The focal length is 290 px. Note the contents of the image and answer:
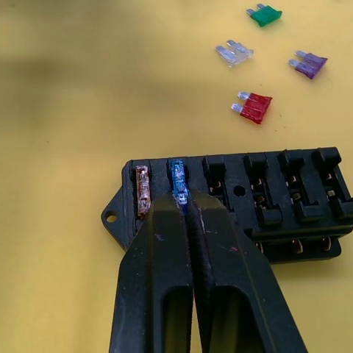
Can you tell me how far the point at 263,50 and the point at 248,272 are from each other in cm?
17.3

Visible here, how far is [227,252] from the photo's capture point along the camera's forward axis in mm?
66

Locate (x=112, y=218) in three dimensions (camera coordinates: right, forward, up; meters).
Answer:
(-0.028, 0.124, -0.019)

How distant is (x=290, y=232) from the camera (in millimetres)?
115

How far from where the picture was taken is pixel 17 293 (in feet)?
0.39

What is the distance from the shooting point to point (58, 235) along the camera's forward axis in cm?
13.0

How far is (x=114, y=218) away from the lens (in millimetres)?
124

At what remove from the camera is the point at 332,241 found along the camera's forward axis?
0.13m

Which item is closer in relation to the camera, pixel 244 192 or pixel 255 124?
pixel 244 192

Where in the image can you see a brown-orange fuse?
(143,191)

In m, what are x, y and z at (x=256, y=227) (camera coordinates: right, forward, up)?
(0.031, 0.113, -0.020)

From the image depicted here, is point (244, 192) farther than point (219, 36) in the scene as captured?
No

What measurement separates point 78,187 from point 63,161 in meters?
0.02

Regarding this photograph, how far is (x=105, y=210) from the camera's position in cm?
12.2

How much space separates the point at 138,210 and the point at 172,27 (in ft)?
0.47

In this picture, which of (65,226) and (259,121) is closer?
(65,226)

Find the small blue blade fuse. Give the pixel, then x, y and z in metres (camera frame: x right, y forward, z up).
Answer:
(178, 180), at (0.001, 0.112, -0.002)

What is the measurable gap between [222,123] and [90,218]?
9.0 cm

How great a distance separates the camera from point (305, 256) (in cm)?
12.6
